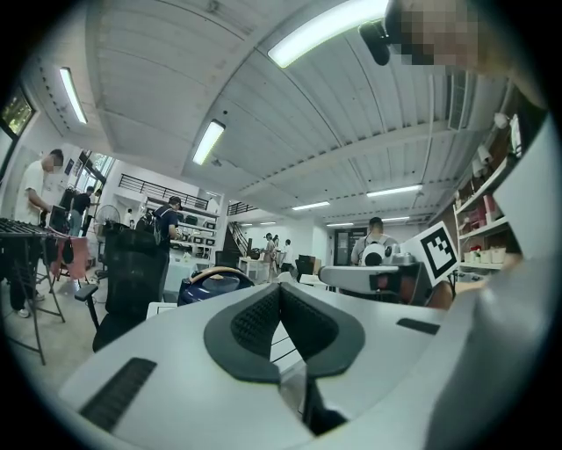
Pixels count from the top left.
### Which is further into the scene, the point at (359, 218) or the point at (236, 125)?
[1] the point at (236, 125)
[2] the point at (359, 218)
[2] the point at (359, 218)

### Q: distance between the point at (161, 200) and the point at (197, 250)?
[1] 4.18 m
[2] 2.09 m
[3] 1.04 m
[1] 4.18 m

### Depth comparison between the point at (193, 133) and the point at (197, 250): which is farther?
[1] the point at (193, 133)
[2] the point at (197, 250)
[2] the point at (197, 250)

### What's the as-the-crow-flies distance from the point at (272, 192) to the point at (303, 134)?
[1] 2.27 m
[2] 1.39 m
[1] 2.27 m

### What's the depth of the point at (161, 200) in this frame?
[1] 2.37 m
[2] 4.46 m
[1] 2.37 m

